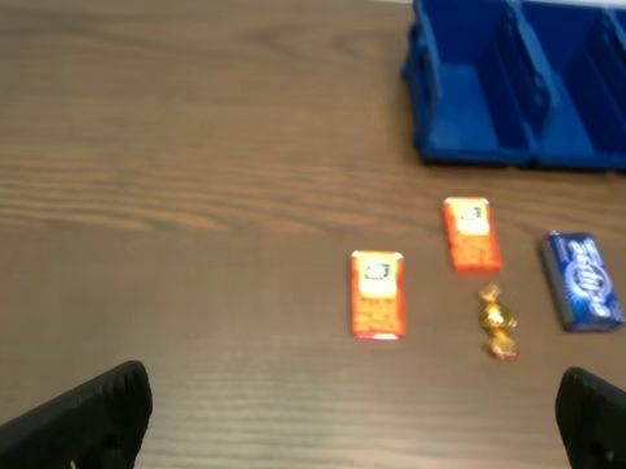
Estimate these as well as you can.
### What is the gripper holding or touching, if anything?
Nothing

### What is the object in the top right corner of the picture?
It is a blue plastic tray or bin divided into compartments.

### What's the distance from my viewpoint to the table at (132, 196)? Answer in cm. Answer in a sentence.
Its depth is about 36.9 cm.

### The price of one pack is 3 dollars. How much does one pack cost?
3 dollars

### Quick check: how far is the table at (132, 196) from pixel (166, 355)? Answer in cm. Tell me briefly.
About 14.5 cm, straight-line.

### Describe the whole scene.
A brown wooden surface holds two small orange-red packets, a gold-wrapped item and a small blue pack, all toward the right side. A blue plastic container with compartments sits at the top right. Two dark gripper fingers reach in from the lower left and lower right edges.

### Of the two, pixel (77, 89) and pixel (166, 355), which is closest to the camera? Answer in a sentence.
That would be pixel (166, 355).

